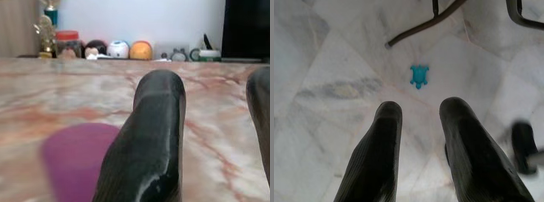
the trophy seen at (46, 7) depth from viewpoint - 142 centimeters
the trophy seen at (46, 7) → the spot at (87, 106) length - 103 centimeters
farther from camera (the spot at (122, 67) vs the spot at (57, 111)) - the spot at (122, 67)
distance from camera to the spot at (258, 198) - 31 centimeters
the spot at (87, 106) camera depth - 55 centimeters
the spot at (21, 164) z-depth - 39 centimeters
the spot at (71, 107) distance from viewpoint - 55 centimeters
